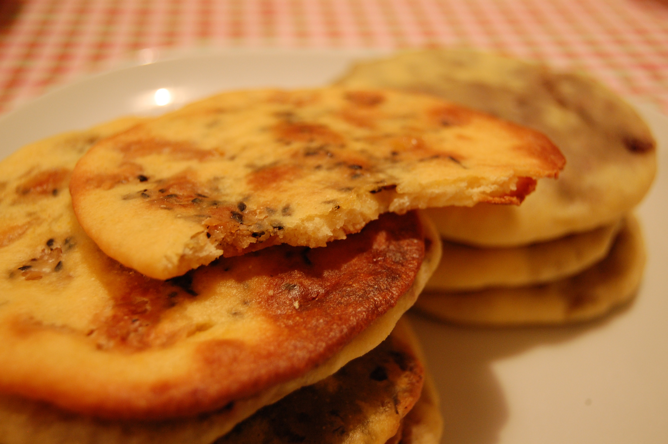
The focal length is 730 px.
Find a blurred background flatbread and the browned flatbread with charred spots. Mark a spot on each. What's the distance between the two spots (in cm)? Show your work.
Blurred background flatbread: pixel (546, 111), depth ≈ 19.1 cm
Browned flatbread with charred spots: pixel (290, 171), depth ≈ 14.6 cm
Offset across the image ≈ 6.6 cm
Depth offset = 19.1 − 14.6 = 4.5 cm
Distance = √(offset across the image² + depth offset²) = √(6.6² + 4.5²) = 8.0 cm
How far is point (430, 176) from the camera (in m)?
0.14
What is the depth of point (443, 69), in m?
0.21
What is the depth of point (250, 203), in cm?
13.8
